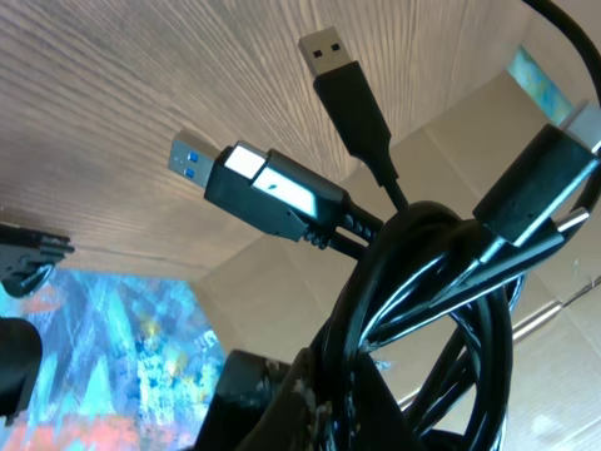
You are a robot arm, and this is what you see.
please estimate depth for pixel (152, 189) 20 inches
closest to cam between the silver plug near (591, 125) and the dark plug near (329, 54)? the silver plug
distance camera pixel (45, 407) 37 inches
